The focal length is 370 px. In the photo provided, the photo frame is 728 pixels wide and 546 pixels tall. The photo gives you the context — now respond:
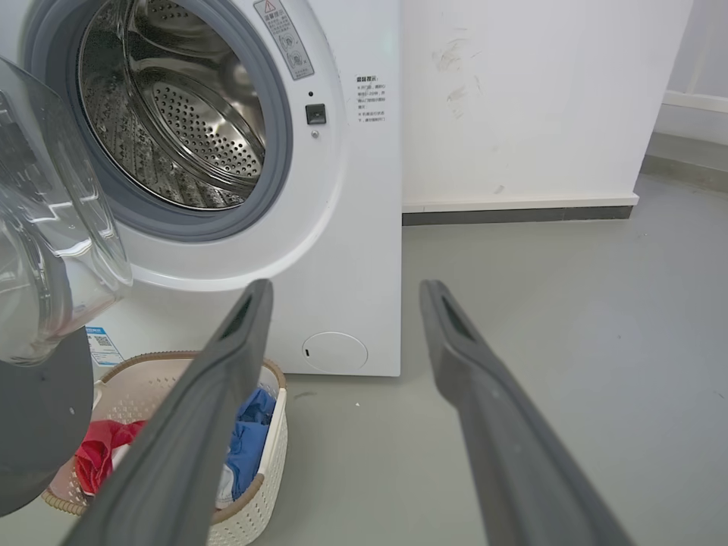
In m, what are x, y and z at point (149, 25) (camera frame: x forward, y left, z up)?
(0.677, 0.411, 0.476)

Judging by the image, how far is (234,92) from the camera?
763 millimetres

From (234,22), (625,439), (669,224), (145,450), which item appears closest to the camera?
(145,450)

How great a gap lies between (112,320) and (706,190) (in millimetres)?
1672

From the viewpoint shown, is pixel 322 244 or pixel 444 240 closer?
pixel 322 244

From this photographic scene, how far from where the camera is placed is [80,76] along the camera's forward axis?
1.549 feet

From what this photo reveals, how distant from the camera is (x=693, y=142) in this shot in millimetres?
1386

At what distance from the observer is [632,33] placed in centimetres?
84.9

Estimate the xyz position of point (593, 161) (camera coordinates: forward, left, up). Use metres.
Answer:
(1.019, -0.605, 0.297)

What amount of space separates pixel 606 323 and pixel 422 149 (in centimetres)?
59.4

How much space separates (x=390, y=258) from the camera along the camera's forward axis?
1.701 feet

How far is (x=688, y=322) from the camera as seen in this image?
0.783 m

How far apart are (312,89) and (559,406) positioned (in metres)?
0.625

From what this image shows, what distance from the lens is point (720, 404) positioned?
0.633m

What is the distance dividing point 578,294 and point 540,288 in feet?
0.257

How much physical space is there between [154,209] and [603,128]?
104.8 centimetres

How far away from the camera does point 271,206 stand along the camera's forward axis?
504 mm

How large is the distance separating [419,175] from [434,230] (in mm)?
172

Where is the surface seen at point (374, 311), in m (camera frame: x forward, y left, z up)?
(0.581, -0.015, -0.059)

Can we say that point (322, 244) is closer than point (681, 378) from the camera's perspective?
Yes

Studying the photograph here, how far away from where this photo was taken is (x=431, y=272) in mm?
965

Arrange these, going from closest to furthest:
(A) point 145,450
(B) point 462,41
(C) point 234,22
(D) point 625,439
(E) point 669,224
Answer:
1. (A) point 145,450
2. (C) point 234,22
3. (D) point 625,439
4. (B) point 462,41
5. (E) point 669,224
